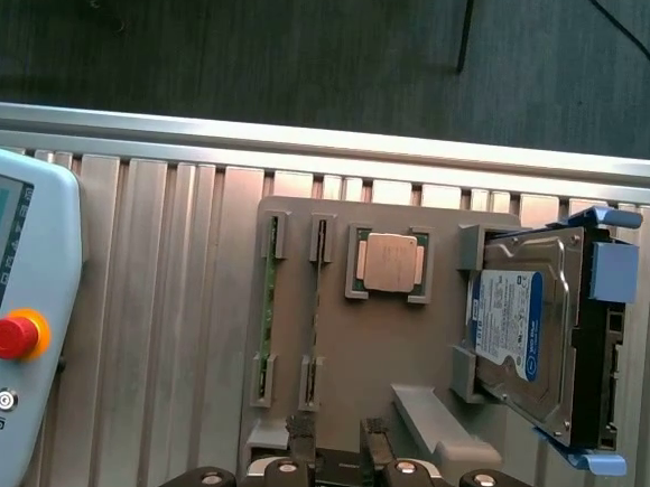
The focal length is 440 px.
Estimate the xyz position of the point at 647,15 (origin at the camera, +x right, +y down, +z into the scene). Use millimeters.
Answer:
(913, -648, 1279)

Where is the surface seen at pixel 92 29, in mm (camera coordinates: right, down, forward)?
(-647, -596, 1224)

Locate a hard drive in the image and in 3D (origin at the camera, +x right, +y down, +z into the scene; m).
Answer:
[520, 333], at (0.110, 0.051, 0.248)

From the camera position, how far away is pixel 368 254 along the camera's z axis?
13.18 inches

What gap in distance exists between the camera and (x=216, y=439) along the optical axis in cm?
34.6

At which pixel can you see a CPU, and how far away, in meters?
(391, 263), 0.334 meters

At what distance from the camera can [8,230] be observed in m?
0.316

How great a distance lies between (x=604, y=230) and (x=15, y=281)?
372 mm

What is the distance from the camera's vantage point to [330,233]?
1.071 feet

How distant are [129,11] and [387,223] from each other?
1235 mm

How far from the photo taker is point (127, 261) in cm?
35.4

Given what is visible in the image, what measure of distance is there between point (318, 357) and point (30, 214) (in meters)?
0.237

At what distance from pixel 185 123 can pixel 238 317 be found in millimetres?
164

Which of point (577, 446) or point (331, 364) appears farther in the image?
point (331, 364)

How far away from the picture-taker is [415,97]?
1.232 metres

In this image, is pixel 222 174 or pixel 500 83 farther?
pixel 500 83

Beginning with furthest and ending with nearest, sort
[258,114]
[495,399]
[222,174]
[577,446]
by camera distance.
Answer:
[258,114] → [222,174] → [495,399] → [577,446]

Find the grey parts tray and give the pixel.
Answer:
(346,366)

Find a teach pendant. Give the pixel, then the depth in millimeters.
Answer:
[5, 321], 292 millimeters

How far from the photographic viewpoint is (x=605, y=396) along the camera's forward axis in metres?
0.198

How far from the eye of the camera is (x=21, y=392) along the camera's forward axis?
31.0cm
